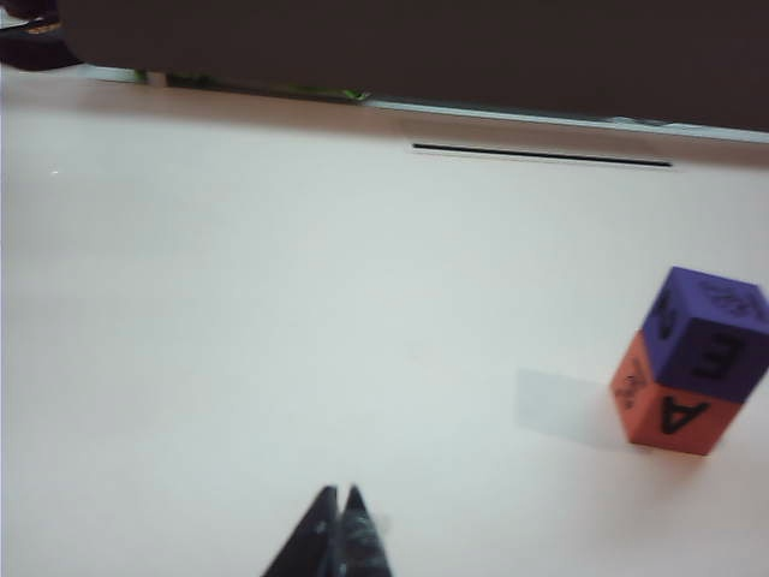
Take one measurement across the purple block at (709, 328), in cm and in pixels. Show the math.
True size: about 6.7 cm
Edges: (695, 391), (721, 278)
Size in pixels = sqrt((721 - 695)^2 + (391 - 278)^2) = 116 px
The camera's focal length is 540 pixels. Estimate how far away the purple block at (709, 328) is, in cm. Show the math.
Distance from the camera = focal length * true size / size in pixels = 540 * 6.7 / 116 = 31.2 cm
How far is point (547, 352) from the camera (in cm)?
39.9
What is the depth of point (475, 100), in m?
0.775
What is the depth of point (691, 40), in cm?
76.4
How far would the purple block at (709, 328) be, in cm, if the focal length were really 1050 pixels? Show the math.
Distance from the camera = focal length * true size / size in pixels = 1050 * 6.7 / 116 = 60.6 cm
